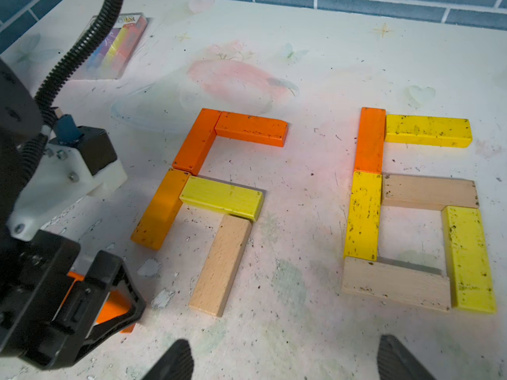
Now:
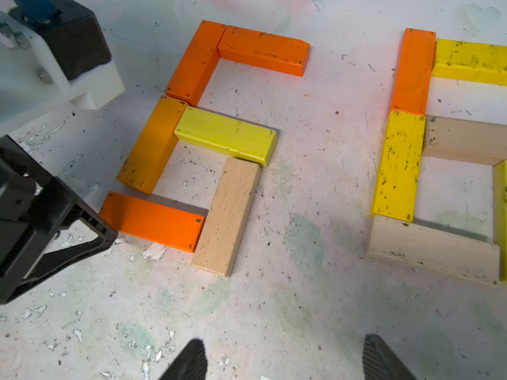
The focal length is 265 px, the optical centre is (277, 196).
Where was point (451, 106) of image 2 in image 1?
[403, 164]
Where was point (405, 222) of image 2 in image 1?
[370, 262]
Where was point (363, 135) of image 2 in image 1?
[334, 191]
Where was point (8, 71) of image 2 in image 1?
moved
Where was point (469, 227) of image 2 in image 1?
[425, 263]
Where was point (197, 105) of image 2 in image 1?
[198, 174]
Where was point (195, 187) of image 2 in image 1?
[196, 241]
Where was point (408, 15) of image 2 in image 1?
[364, 96]
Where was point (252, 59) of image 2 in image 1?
[242, 136]
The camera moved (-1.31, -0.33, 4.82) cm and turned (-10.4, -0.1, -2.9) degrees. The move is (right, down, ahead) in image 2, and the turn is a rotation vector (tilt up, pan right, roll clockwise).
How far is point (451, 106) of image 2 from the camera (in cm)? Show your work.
Match in image 1: (403, 164)
Lens distortion: small, but non-square pixels can throw off triangulation
Depth by eye ≈ 24.4 cm
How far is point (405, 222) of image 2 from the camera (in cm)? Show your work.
Match in image 1: (370, 262)
Lens distortion: small
Without the rotation = (370, 262) rotated by (10.4, 0.1, 2.9) degrees = (366, 217)
Disparity in x = 366 - 405 = -39 px
Pixels from centre = 366 - 277 = 89 px
Depth = (focal length · move right - pixels from centre · move ahead) / disparity = (265 · (-1.31) - 89 · 4.82) / (-39) = (-347.15 - 428.98) / (-39) = -776.13 / (-39) = 19.9 cm
